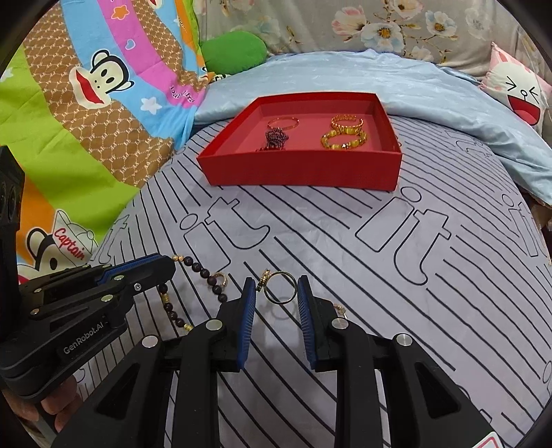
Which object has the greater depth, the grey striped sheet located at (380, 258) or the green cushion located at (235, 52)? Between the grey striped sheet located at (380, 258) and the green cushion located at (235, 52), the more distant from the lens is the green cushion.
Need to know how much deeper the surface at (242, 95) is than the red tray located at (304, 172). The front-to-back separation from the red tray located at (304, 172) back to the surface at (242, 95) is 8.4 inches.
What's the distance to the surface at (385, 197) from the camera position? The range from the camera to the surface at (385, 197) is 8.2 inches.
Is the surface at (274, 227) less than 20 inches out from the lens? yes
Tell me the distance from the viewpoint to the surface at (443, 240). Relative to the camera, the surface at (443, 240) sits at a depth of 6.3 inches.
